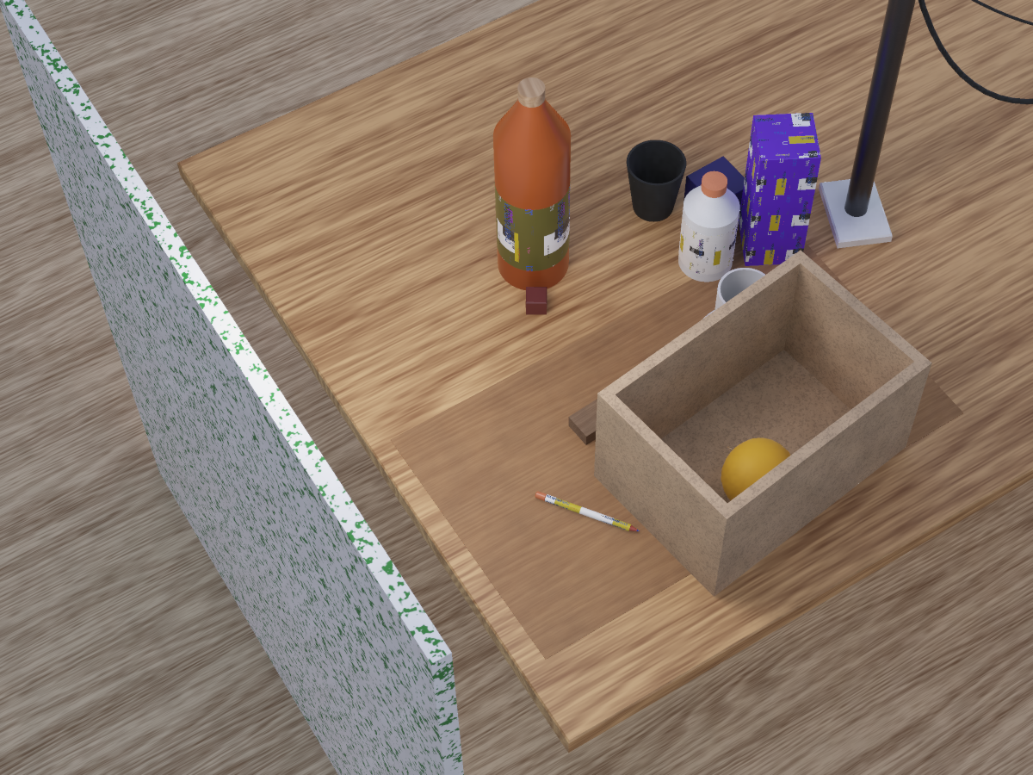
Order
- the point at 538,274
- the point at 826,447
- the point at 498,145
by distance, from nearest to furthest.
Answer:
the point at 826,447
the point at 498,145
the point at 538,274

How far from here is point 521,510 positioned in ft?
6.686

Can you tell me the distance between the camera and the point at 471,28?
11.066 feet

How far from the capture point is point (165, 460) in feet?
8.771

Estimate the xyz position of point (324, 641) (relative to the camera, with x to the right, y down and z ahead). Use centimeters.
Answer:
(-21.6, 28.6, 204.3)

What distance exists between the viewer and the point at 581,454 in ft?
6.818

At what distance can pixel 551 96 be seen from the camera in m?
2.390

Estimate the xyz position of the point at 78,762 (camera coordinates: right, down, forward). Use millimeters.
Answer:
(-623, 533, 2574)

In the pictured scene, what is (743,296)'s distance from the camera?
78.31 inches

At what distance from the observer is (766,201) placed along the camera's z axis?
2.125 meters

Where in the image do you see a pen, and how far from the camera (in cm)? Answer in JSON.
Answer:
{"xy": [585, 511], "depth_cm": 202.7}

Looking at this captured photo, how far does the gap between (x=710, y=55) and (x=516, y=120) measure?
1.711 ft

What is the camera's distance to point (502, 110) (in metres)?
2.376

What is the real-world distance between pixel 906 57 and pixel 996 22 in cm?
14.3

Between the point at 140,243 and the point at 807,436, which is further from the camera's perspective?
the point at 807,436

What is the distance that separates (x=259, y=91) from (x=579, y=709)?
5.664 ft

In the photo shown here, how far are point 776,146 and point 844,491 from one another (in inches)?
15.78

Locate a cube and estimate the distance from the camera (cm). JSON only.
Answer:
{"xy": [536, 300], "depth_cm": 217.1}

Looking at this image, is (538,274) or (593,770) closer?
(538,274)
